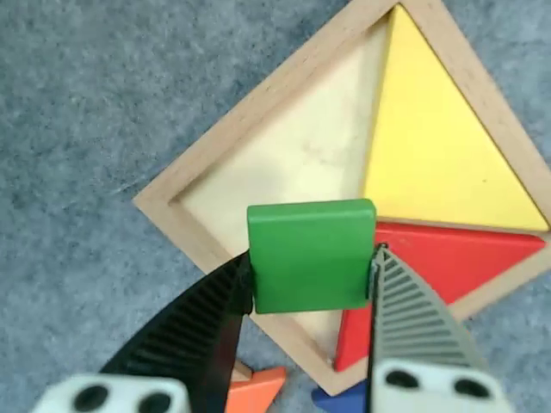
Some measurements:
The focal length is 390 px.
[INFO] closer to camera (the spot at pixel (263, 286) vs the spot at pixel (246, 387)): spot at pixel (263, 286)
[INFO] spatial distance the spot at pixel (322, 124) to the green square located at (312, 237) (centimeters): 4.4
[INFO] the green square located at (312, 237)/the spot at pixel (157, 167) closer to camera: green square located at (312, 237)
